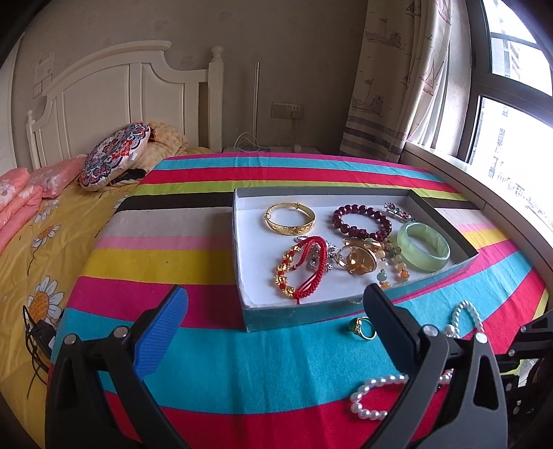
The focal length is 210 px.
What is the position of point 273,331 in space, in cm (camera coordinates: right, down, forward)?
(-0.1, 7.7, 14.6)

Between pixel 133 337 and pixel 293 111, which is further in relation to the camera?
pixel 293 111

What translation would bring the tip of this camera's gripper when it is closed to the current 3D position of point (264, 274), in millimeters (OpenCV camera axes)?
(-10, 7, 58)

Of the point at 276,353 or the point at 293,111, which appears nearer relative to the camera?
the point at 276,353

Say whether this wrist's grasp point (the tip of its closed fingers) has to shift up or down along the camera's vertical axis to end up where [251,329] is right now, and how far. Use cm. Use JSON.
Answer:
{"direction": "down", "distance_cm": 3.9}

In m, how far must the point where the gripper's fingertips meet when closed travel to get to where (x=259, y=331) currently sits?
0.046

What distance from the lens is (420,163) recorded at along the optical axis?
62.5cm

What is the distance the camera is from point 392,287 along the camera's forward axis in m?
0.144

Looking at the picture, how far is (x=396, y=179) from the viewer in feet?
1.435

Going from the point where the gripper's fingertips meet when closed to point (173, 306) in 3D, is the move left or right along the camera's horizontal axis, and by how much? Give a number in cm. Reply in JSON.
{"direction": "left", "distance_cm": 5.0}

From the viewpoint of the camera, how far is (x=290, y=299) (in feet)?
0.552

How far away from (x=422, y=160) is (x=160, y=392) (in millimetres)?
871

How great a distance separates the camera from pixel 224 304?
16.2 centimetres

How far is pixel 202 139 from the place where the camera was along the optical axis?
1.014 m

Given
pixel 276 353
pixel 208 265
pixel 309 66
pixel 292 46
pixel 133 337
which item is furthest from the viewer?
pixel 309 66

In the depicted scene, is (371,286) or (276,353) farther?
(276,353)

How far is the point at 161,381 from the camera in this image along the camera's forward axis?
100 mm

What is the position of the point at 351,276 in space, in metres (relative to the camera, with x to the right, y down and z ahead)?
(0.073, 0.046, 0.192)

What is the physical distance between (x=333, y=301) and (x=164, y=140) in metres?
0.997

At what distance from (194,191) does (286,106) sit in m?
0.922

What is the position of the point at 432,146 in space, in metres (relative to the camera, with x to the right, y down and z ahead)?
(0.695, -0.359, 0.709)

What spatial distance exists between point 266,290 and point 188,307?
0.067 m

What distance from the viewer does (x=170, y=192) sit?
31.2cm

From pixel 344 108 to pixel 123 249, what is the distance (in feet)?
4.048

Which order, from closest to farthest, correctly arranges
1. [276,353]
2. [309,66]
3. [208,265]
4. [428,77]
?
[276,353]
[208,265]
[428,77]
[309,66]

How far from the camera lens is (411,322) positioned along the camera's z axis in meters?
0.068

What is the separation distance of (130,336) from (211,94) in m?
1.100
